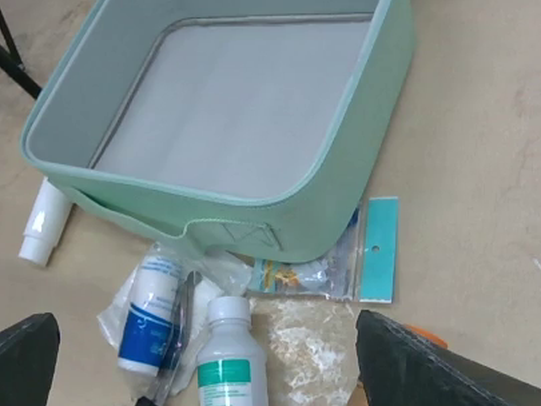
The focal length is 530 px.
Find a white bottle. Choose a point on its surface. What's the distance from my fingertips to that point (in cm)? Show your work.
Where the fingertips would meet: at (203, 325), depth ≈ 14.9 cm
White bottle: at (231, 359), depth ≈ 32.3 cm
Ahead = object depth - fingertip depth = 32.3 - 14.9 = 17.4 cm
Right of the fingertips ≈ 1.6 cm
Down from the fingertips ≈ 4.2 cm
Total distance = √(ahead² + right² + down²) = √(17.4² + 1.6² + 4.2²) = 18.0 cm
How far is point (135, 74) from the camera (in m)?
0.482
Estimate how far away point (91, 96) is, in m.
0.450
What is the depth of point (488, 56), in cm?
37.0
